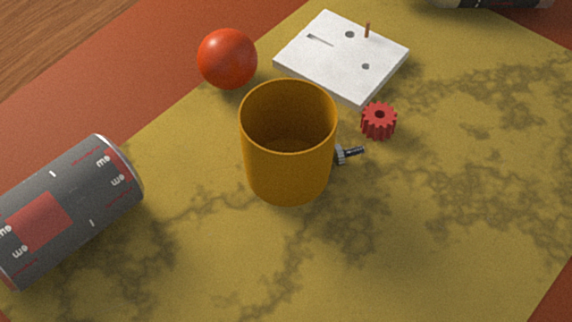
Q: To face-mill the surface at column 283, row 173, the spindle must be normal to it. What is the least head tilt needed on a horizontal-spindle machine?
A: Roughly 1 deg
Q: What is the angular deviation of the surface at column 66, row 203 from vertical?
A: Roughly 54 deg
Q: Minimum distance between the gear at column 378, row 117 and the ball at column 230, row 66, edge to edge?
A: Roughly 10.7 centimeters
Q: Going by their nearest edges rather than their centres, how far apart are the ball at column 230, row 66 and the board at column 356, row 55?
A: Roughly 2.0 centimeters
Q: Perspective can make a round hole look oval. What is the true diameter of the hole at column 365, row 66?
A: Roughly 0.9 centimeters
